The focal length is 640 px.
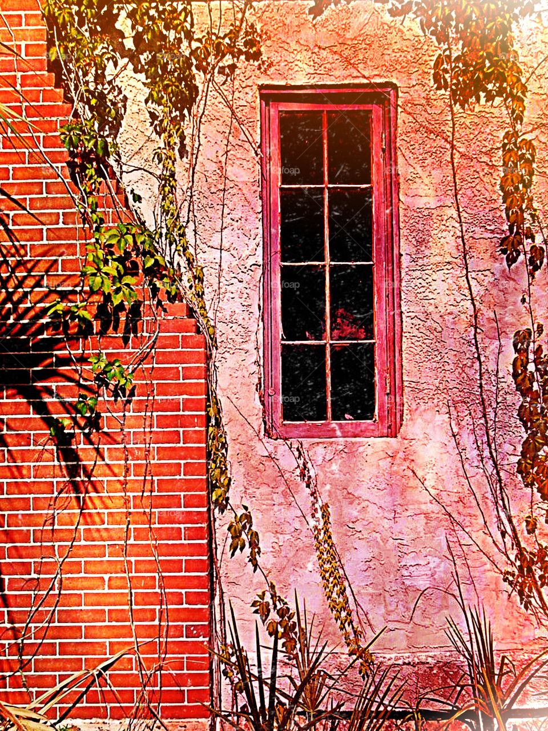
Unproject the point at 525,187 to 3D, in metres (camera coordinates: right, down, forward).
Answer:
(1.49, -1.06, 3.78)

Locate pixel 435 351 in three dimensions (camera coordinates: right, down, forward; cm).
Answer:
(96, -8, 379)

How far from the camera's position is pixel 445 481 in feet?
12.3

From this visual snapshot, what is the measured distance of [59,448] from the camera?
10.9 feet

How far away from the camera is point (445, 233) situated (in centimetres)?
379

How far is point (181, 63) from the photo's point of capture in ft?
12.0

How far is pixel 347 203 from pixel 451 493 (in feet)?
6.00

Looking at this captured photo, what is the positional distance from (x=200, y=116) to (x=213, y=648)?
303cm

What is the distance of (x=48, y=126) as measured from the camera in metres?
3.34

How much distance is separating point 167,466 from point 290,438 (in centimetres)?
79

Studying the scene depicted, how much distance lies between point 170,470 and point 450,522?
5.43ft

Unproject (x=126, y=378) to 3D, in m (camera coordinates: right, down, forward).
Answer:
(-0.77, 0.07, 3.31)

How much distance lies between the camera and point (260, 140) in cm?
376

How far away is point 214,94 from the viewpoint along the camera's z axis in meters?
3.73

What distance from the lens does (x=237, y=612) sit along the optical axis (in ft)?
12.1

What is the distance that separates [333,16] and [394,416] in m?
2.37

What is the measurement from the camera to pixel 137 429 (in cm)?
334

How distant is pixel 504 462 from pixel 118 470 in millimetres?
2224
